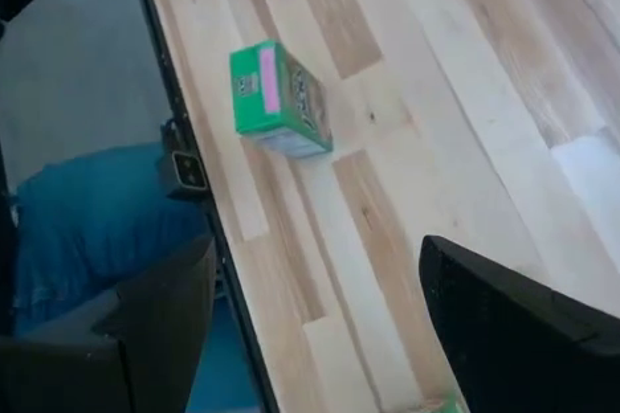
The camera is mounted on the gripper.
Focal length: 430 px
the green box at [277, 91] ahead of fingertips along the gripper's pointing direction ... 25 cm.
